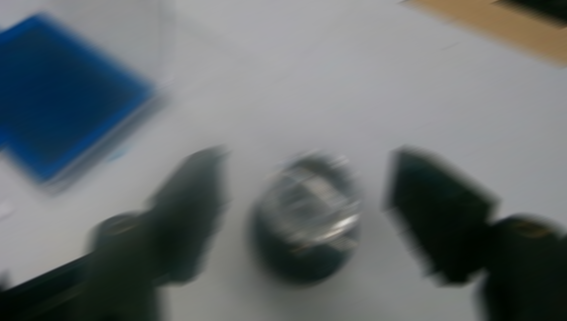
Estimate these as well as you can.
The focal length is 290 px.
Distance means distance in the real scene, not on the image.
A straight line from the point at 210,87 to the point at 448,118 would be 0.176 meters long.
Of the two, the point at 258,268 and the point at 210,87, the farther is the point at 210,87.
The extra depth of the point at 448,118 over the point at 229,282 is 0.057 meters.
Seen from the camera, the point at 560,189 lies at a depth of 0.187 meters.
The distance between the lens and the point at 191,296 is 0.150 meters.
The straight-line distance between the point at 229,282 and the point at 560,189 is 0.216 meters.
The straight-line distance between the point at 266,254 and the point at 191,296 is 0.044 meters.
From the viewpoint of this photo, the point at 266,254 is 0.153 meters away.
